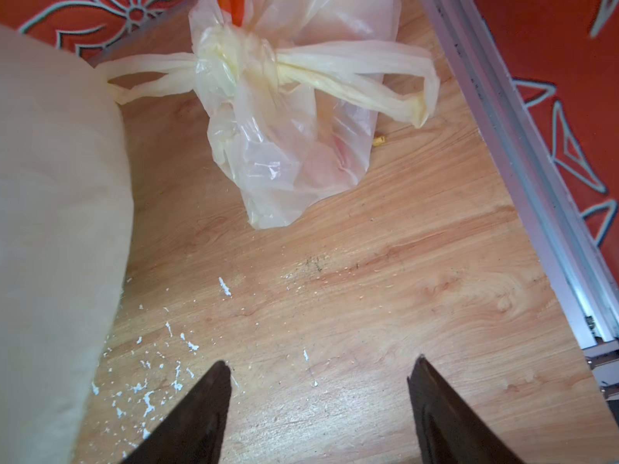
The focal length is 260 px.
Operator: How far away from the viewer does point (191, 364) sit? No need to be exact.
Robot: It's roughly 376 millimetres from the lens.
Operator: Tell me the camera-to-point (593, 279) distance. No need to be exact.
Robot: That's 282 millimetres.
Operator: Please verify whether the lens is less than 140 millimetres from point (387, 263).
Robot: no
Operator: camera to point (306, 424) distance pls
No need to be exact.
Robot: 330 millimetres.
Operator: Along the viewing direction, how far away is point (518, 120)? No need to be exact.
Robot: Close to 316 millimetres.
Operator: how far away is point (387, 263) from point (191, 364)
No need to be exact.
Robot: Just about 300 millimetres.
